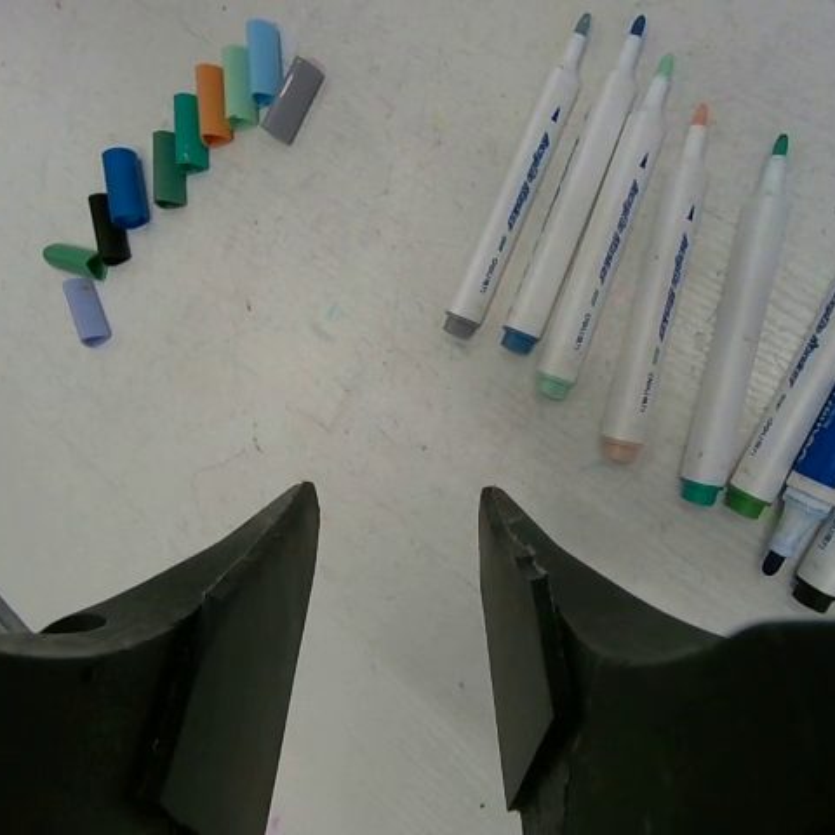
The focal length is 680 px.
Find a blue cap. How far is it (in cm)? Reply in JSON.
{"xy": [82, 296], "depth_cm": 30.9}
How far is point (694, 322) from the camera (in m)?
0.214
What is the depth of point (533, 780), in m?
0.079
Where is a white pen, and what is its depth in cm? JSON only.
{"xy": [635, 383], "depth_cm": 21.2}
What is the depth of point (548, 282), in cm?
22.1
